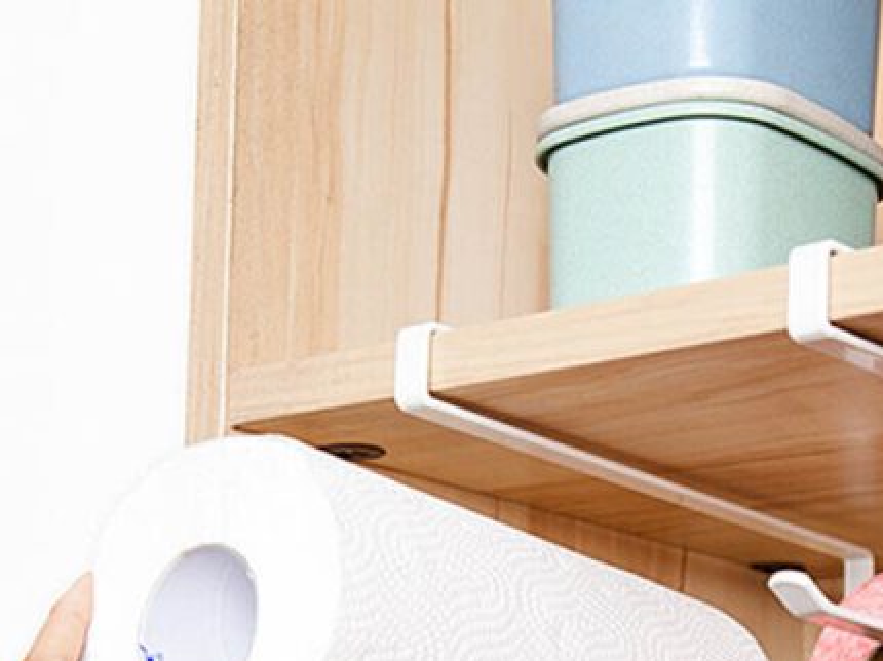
How far is the green container at pixel (699,185) located from the container lid at pixel (709,105)?
Answer: 0.03 m.
